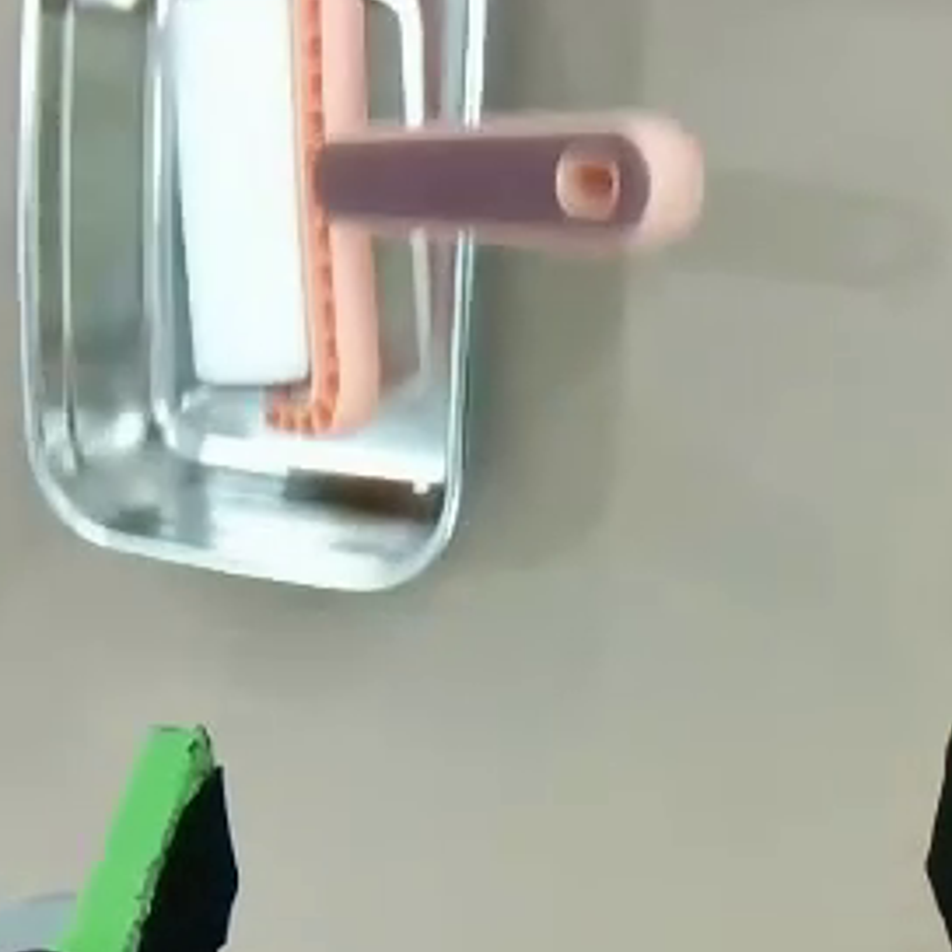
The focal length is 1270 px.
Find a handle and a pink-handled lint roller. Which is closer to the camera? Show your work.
Handle: at (544, 183), depth ≈ 23.9 cm
Pink-handled lint roller: at (285, 166), depth ≈ 30.5 cm
Comparison: 23.9 < 30.5
Answer: handle
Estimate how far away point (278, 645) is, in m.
0.39
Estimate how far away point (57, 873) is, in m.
0.44
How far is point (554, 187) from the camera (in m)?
0.24
